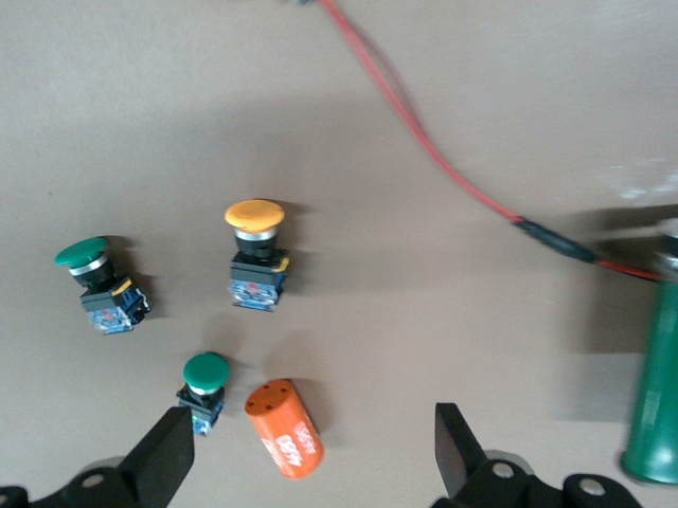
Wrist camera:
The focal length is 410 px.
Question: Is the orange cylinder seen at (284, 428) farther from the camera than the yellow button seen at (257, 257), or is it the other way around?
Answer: The orange cylinder, by depth.

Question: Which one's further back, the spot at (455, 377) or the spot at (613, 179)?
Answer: Probably the spot at (455, 377).

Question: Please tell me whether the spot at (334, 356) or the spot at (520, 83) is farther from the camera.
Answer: Farther: the spot at (334, 356)

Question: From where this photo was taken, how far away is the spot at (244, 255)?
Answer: Approximately 295 millimeters.

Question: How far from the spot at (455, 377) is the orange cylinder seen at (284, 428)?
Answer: It's about 152 millimeters.

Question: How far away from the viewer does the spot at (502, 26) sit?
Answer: It's 230 millimeters away.

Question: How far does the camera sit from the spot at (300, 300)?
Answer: Maybe 336 millimeters.

